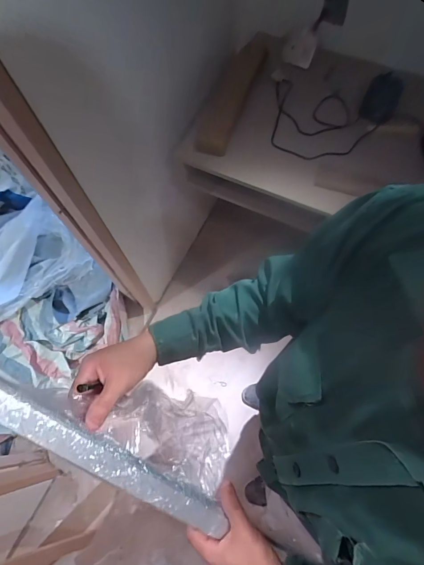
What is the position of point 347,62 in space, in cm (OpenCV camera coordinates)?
(41.2, -67.0, 102.1)

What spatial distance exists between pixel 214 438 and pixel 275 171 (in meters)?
0.981

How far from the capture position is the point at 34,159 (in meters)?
0.663

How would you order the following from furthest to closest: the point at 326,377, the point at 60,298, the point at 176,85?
1. the point at 60,298
2. the point at 176,85
3. the point at 326,377

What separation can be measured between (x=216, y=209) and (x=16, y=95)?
101.7 cm

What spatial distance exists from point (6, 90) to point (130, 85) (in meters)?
0.339

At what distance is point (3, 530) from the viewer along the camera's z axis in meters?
1.061

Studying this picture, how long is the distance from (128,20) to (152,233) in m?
0.948

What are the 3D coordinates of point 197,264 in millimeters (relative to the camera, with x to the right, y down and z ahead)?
(-65, -86, 1560)

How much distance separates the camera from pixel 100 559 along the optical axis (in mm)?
1164

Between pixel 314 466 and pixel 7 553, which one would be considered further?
pixel 7 553

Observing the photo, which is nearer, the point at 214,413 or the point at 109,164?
the point at 109,164

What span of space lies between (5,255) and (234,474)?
1.292 m

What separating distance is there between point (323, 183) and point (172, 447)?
3.398ft

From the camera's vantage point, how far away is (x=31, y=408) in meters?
0.336

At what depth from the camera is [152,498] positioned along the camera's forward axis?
0.388 metres

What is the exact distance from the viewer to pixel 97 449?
0.368 meters

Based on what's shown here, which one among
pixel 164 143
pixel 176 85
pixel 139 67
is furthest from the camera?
pixel 164 143

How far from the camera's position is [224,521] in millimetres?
432

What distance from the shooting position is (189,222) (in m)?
1.519

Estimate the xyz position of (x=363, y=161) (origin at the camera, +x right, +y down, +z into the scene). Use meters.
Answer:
(0.413, -0.330, 0.914)

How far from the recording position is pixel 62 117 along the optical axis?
0.900 meters

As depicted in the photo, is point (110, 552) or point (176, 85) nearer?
point (176, 85)
